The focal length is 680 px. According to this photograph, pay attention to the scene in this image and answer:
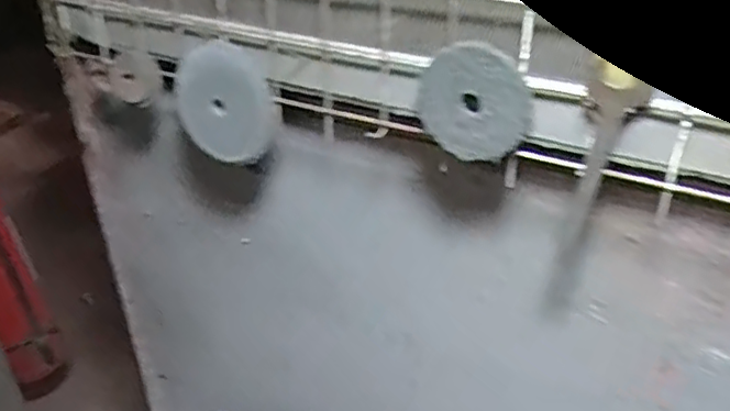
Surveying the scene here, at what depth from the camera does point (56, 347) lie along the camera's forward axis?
158.7 cm

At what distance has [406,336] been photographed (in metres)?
0.74

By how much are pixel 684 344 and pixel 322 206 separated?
356mm

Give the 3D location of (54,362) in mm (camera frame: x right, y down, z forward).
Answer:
(-733, 370, 1606)

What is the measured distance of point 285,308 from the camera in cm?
80.8

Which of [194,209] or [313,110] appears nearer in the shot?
[313,110]

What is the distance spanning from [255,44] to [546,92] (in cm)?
26.2

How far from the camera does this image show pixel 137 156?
0.80 metres

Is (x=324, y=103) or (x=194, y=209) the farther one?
(x=194, y=209)

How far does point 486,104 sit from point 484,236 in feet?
0.56

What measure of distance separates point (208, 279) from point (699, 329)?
0.56m

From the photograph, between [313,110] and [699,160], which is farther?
[313,110]

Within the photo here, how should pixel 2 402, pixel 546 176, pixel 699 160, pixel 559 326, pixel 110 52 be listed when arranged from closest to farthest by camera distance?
pixel 699 160 < pixel 546 176 < pixel 559 326 < pixel 110 52 < pixel 2 402

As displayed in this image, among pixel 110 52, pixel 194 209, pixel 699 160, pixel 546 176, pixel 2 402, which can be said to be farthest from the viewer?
pixel 2 402

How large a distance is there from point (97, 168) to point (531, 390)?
561 millimetres

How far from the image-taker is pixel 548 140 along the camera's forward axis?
493 mm

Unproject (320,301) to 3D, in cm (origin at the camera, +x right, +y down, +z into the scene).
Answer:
(-5.1, 11.0, 77.9)

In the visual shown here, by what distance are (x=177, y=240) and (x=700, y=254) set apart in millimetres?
578

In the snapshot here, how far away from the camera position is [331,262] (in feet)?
2.44

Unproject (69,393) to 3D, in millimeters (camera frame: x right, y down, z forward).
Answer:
(-859, 549, 1982)

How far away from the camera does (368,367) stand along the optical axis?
0.78 m

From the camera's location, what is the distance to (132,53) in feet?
2.14

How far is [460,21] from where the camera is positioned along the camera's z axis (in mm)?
484
